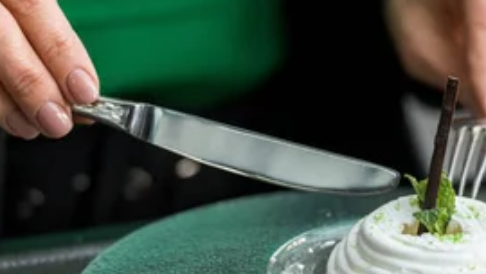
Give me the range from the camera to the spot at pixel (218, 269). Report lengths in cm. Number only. 99.2
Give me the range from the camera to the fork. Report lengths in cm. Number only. 106.4
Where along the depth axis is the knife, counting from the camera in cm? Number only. 103.0
